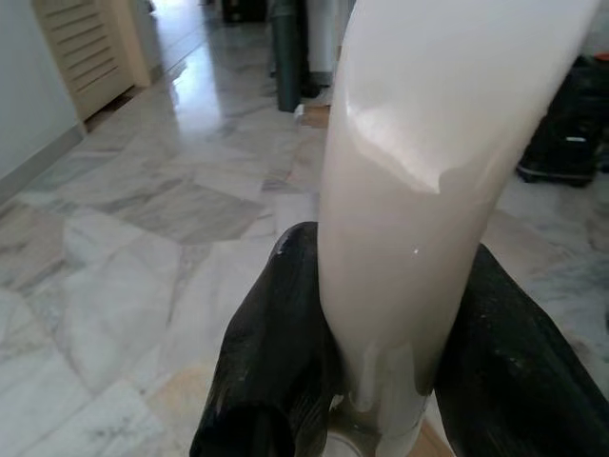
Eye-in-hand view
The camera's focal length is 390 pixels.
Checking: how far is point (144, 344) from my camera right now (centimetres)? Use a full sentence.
The distance from the camera to point (144, 344) is 95.9cm.
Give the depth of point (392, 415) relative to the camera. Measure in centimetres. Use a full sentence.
Point (392, 415) has a depth from the camera of 7.3cm.
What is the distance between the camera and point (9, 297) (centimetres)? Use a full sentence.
The camera sees point (9, 297) at a depth of 108.7cm.
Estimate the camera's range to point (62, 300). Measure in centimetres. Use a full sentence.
The photo places point (62, 300) at a depth of 107.6cm.
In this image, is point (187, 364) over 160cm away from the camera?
nope
